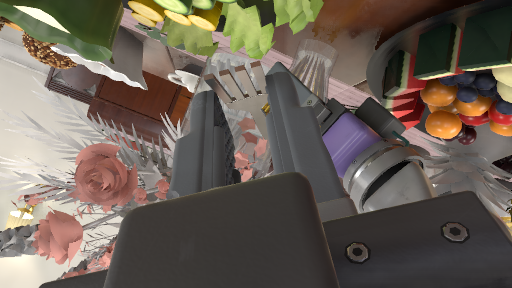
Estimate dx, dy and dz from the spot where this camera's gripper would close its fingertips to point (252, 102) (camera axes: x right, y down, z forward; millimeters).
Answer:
(2, -5, 17)

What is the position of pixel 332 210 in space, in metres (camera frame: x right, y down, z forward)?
(0.018, 0.016, 0.086)

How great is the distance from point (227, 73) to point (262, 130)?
0.387ft

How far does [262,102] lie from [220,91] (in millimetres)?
35

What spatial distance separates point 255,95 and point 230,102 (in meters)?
0.012

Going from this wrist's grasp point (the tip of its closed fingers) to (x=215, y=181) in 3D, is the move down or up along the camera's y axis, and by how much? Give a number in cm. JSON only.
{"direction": "down", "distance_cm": 2.7}

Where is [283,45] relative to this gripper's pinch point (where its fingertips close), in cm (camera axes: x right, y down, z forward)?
(3.7, -10.6, 28.5)

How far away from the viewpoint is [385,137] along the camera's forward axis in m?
0.323

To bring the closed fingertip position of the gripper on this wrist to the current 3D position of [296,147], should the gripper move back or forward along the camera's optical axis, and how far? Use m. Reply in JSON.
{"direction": "back", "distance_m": 0.050}

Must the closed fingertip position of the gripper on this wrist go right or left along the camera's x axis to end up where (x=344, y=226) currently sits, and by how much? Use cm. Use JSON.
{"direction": "right", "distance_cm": 2.1}

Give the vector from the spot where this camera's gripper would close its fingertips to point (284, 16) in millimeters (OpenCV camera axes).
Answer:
(27, -88, 135)

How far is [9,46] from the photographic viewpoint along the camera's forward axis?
248.9 centimetres

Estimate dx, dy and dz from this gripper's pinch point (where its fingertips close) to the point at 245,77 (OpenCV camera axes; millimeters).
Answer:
(-1, -10, -18)

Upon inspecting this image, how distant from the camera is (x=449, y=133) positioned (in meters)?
0.349

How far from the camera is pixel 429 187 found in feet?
0.889

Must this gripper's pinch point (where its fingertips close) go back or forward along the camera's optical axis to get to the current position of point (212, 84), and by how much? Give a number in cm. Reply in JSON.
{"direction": "back", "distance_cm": 1.8}

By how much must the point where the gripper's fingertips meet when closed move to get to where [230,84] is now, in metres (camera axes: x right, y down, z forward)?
(-0.007, -0.008, -0.014)

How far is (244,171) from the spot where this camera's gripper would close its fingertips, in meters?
0.275

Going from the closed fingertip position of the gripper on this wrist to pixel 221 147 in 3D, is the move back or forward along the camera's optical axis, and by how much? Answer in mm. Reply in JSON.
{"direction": "back", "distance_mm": 37}

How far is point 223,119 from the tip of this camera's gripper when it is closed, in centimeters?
1.5
